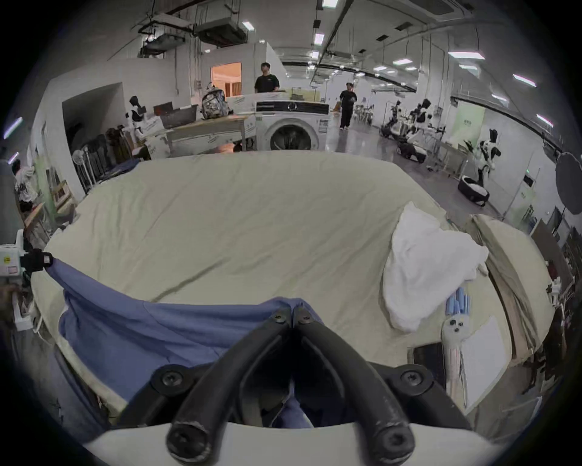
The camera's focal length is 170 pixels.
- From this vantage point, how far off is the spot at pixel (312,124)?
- Around 118.6 cm
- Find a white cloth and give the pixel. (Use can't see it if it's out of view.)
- (421,268)
